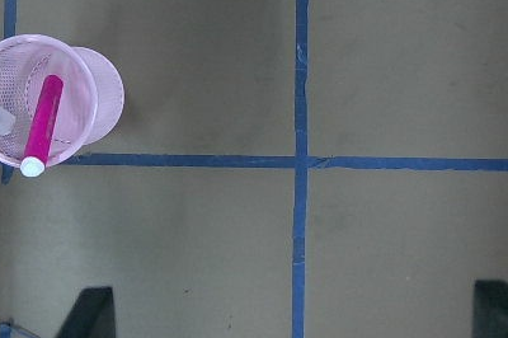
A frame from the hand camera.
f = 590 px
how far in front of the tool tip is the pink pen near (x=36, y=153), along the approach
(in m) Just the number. 0.226
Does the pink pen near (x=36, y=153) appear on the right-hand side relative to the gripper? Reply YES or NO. NO.
